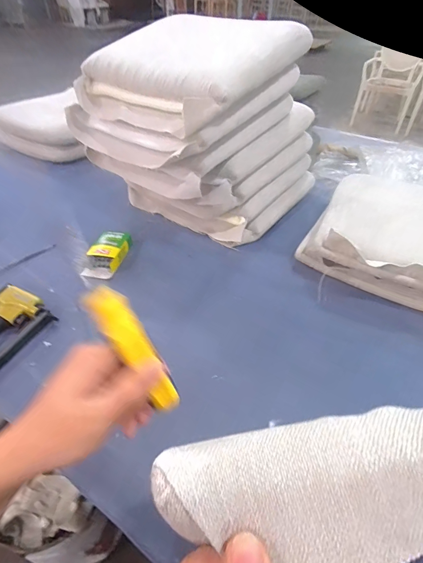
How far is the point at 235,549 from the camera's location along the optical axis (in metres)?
0.151

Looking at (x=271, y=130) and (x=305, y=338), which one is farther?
(x=271, y=130)

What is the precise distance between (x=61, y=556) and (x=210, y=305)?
2.432 ft

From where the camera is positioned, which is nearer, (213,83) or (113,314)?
(113,314)

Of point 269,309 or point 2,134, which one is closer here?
point 269,309

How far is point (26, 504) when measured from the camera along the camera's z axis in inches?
33.63

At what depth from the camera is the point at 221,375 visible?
62.0cm

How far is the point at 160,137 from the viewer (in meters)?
0.758

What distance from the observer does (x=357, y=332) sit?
715mm

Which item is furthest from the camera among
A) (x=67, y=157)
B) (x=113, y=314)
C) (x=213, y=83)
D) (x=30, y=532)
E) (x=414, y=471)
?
(x=67, y=157)

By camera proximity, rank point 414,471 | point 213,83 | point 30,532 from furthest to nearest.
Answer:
point 30,532, point 213,83, point 414,471

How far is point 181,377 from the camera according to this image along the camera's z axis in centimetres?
60.2

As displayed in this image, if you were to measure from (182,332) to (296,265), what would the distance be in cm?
36.4

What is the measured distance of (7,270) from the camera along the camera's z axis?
2.865 ft

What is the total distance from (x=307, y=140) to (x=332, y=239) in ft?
1.443

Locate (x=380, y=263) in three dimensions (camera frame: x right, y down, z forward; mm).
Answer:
(348, -38, 707)

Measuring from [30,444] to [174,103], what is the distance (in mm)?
663

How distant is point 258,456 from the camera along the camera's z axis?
164 millimetres

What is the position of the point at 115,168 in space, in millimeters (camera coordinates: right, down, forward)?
(-261, -308, 933)

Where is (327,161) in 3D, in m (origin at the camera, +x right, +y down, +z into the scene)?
(0.566, -0.590, 1.680)

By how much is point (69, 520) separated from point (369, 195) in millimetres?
1084

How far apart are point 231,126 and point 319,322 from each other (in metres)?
0.460

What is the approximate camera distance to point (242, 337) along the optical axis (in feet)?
2.261
